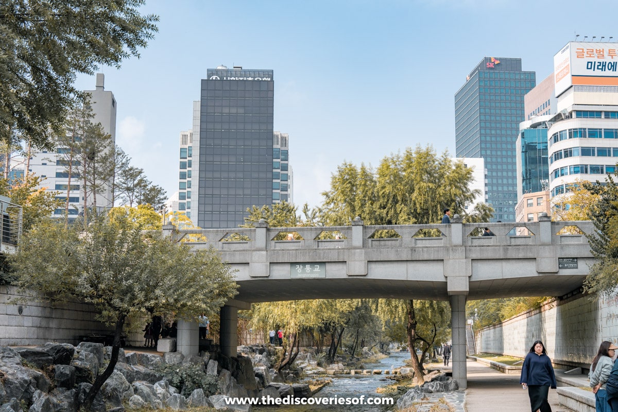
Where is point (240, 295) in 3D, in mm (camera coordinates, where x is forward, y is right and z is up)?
(31984, -3296, -4341)

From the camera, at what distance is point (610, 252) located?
66.5 feet

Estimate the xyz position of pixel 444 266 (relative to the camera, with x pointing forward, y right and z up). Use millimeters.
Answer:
(25422, 5190, -2323)

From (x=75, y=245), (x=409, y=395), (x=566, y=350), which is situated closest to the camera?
(x=75, y=245)

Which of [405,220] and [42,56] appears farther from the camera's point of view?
[405,220]

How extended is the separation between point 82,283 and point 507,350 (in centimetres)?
4823

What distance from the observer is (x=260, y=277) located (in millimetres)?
26391

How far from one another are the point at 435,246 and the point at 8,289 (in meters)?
15.3

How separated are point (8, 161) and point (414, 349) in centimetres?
5126

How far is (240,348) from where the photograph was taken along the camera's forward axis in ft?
164

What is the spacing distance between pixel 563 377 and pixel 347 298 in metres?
12.3

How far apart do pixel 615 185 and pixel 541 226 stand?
13.5ft

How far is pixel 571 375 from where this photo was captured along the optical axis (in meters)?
27.6

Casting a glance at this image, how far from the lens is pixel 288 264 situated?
26.3m

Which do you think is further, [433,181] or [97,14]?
[433,181]

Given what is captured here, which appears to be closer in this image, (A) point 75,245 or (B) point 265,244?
(A) point 75,245

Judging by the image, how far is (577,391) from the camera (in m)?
15.6

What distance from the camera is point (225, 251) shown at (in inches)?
1046

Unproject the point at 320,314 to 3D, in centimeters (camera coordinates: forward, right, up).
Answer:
(3906, 68, -640)

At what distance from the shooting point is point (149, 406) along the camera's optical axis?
2130 cm

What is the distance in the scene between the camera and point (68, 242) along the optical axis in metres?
18.8

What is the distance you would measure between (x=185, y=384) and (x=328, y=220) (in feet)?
47.2

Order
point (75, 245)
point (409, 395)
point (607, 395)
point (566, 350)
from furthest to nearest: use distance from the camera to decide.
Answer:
1. point (566, 350)
2. point (409, 395)
3. point (75, 245)
4. point (607, 395)
